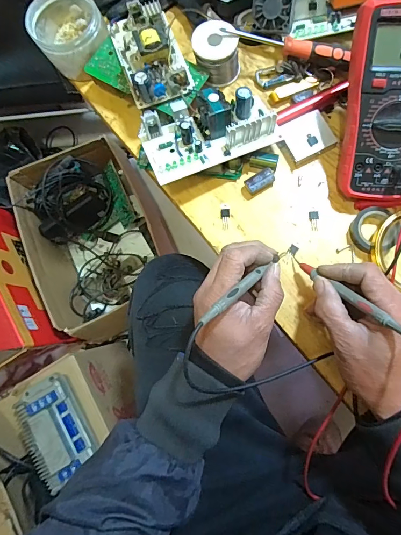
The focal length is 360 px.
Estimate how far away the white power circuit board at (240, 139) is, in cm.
38.3
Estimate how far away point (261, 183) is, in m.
0.398
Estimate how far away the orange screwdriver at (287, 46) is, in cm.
41.2
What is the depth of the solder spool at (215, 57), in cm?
42.8
